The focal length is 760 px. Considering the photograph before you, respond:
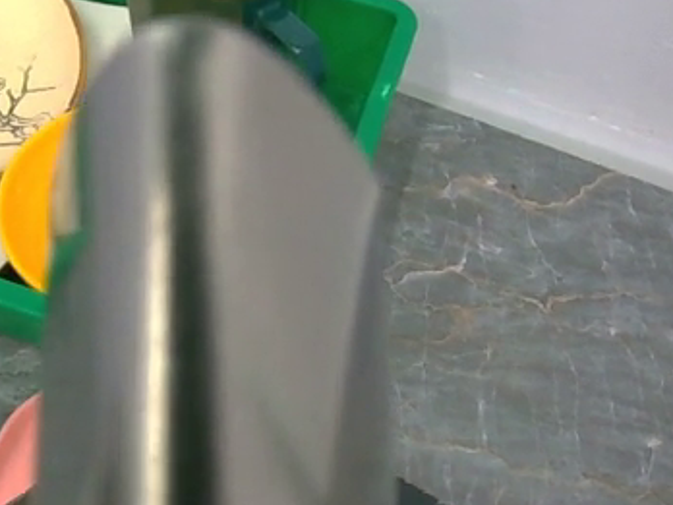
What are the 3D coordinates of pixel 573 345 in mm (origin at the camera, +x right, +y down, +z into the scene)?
(116, 47, 388)

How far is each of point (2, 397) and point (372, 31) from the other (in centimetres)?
27.2

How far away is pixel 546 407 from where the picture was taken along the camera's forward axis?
36.5cm

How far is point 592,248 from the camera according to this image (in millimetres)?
427

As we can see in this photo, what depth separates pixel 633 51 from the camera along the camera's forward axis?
0.443 meters

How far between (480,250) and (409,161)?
0.068 meters

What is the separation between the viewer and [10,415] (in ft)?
1.043

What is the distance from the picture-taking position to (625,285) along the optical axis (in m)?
0.415

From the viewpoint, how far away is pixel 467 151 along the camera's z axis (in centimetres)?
45.5

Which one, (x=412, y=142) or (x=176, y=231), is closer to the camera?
(x=176, y=231)

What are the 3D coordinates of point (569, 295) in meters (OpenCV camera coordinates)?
(0.119, 0.023, 0.406)

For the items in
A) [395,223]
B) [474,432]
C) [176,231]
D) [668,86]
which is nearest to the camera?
[176,231]

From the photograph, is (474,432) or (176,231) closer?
(176,231)

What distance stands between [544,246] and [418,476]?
0.153 meters

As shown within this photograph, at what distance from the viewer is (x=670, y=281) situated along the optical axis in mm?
421

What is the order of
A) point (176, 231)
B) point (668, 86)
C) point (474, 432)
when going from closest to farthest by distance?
point (176, 231) → point (474, 432) → point (668, 86)

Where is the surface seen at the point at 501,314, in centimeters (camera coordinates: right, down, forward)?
(8.2, 3.2, 39.2)

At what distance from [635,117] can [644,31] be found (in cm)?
5.6

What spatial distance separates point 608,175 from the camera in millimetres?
460

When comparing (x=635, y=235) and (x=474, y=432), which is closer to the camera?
(x=474, y=432)

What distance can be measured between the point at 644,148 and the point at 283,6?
0.832 feet

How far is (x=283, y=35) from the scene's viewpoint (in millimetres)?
337

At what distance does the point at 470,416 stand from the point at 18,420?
8.03 inches
